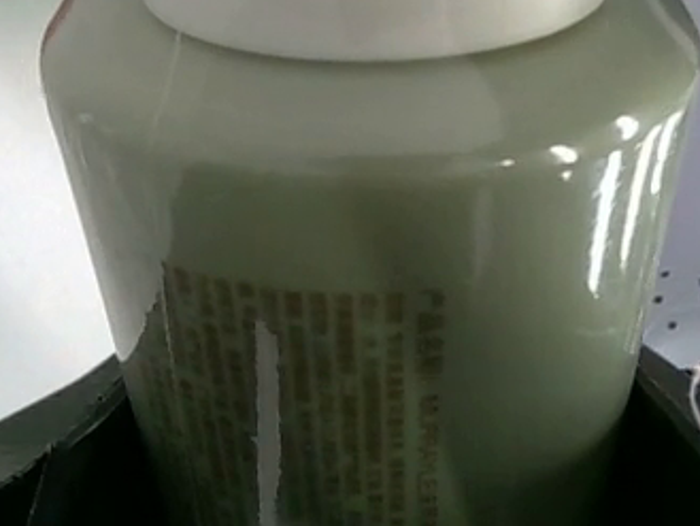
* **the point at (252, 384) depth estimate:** 8 centimeters
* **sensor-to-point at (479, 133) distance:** 6 centimeters
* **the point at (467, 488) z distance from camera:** 9 centimeters
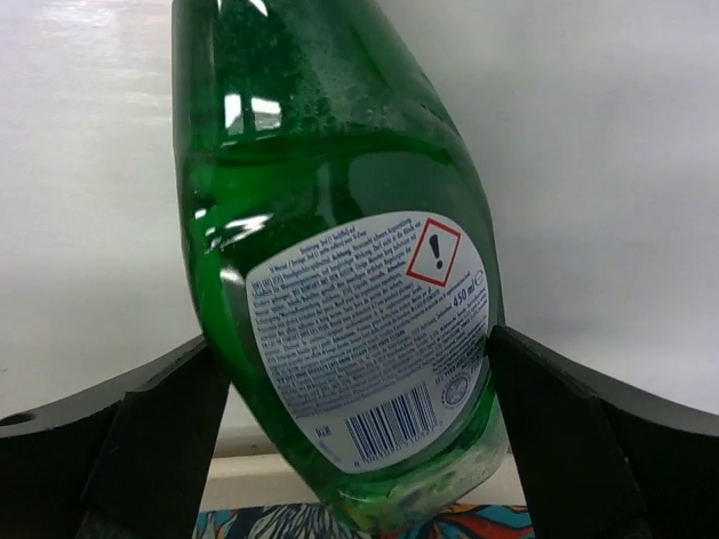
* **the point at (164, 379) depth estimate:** 10 centimeters
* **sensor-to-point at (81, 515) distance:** 7 centimeters
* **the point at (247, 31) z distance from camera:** 8 centimeters
